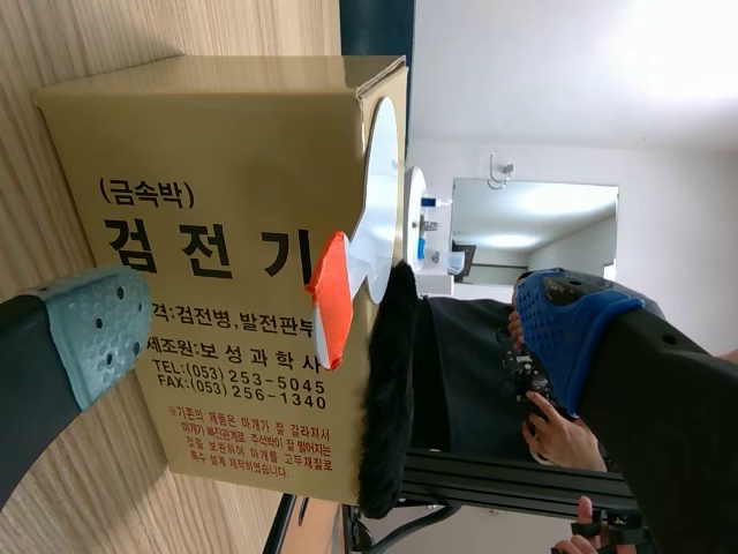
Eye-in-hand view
the surface at (582, 134) observed depth = 245.9 cm
foreground pick, the surface at (406, 530) vs the surface at (569, 169) = The surface at (406, 530)
Euclidean the surface at (582, 134)–the surface at (406, 530) = 232.7 cm
